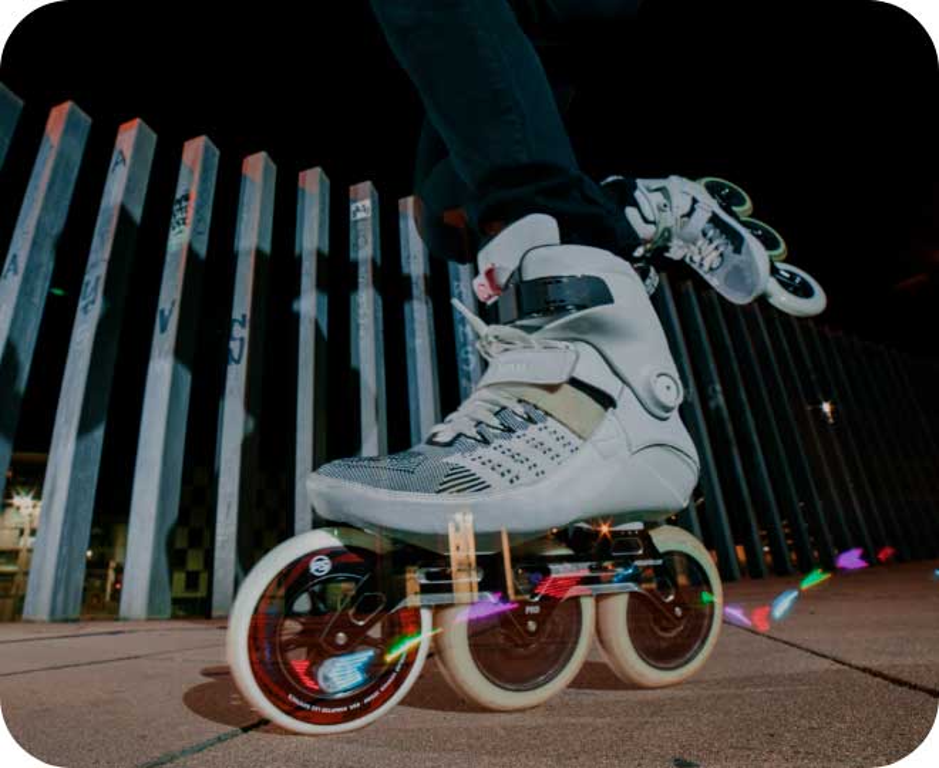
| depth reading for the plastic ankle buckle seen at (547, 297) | 0.494 meters |
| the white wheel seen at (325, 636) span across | 0.117 meters |
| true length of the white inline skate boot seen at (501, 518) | 0.379 meters |
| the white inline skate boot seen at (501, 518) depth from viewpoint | 0.420 meters |
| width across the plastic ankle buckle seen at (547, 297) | 0.030 meters |
